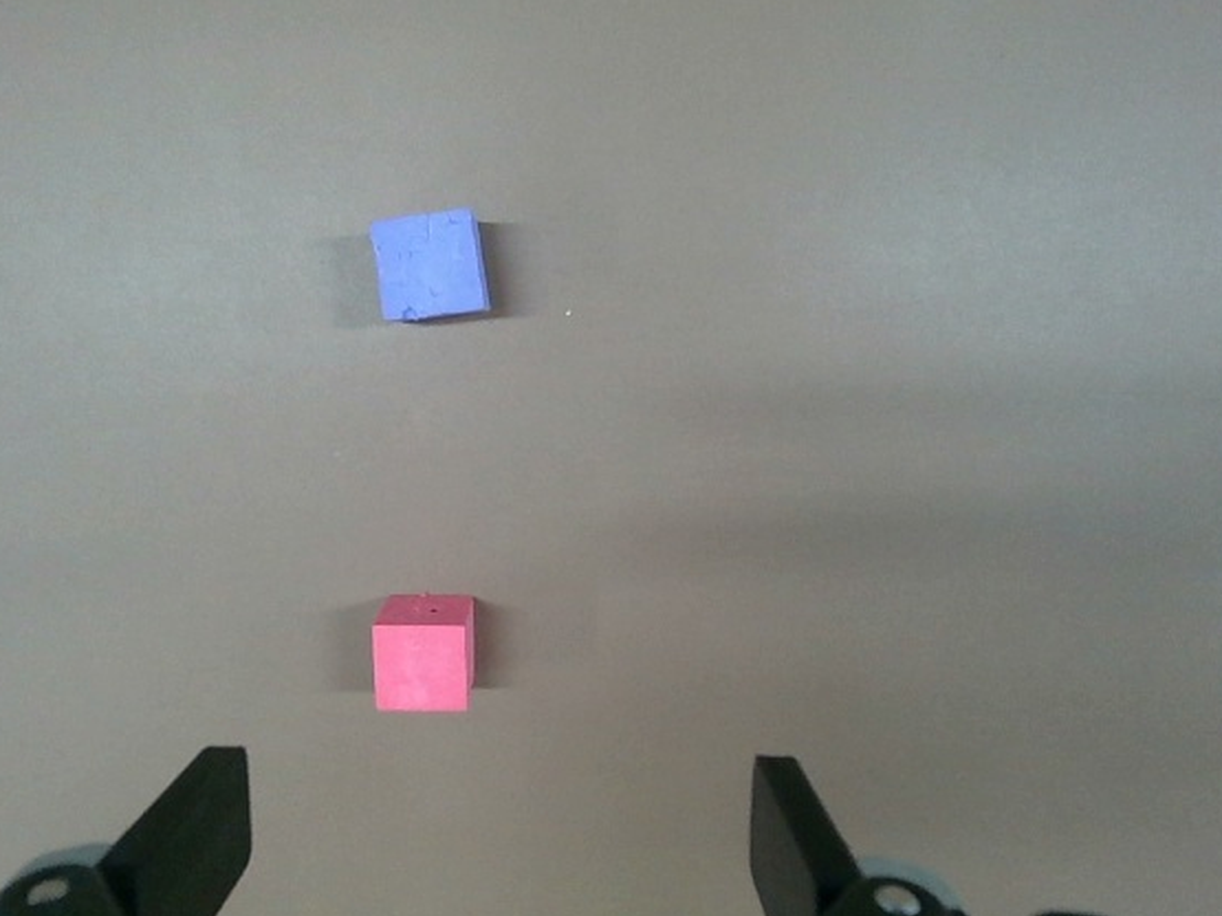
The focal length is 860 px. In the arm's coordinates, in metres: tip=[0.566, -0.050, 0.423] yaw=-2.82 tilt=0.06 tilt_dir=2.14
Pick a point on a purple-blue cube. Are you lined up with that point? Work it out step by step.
Purple-blue cube: at (432, 267)
Going straight down, the gripper lands at: (532, 483)
Error right in the picture ≈ -0.053 m
Error up in the picture ≈ 0.140 m
Picture right, in the arm's axes = (cos(yaw), sin(yaw)) = (cos(-2.82), sin(-2.82)) = (-0.949, -0.316)
Picture up, in the arm's axes = (-sin(yaw), cos(yaw)) = (0.316, -0.949)
Move = error right * picture right + error up * picture up = -0.053 * (-0.949, -0.316) + 0.140 * (0.316, -0.949) = (0.095, -0.116) m
New position = tip + move = (0.566, -0.050) + (0.095, -0.116) = (0.661, -0.166) m
Length of the move = sqrt(0.095^2 + (-0.116)^2) = 0.150 m
Lined up (within 0.02 m)? 0.150 >= 0.02, so no
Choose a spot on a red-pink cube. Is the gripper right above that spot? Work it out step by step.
Red-pink cube: at (421, 652)
Going straight down, the gripper lands at: (532, 483)
Error right in the picture ≈ -0.073 m
Error up in the picture ≈ -0.101 m
Picture right, in the arm's axes = (cos(yaw), sin(yaw)) = (cos(-2.82), sin(-2.82)) = (-0.949, -0.316)
Picture up, in the arm's axes = (-sin(yaw), cos(yaw)) = (0.316, -0.949)
Move = error right * picture right + error up * picture up = -0.073 * (-0.949, -0.316) + (-0.101) * (0.316, -0.949) = (0.037, 0.119) m
New position = tip + move = (0.566, -0.050) + (0.037, 0.119) = (0.603, 0.069) m
Length of the move = sqrt(0.037^2 + 0.119^2) = 0.125 m
Lined up (within 0.02 m)? 0.125 >= 0.02, so no
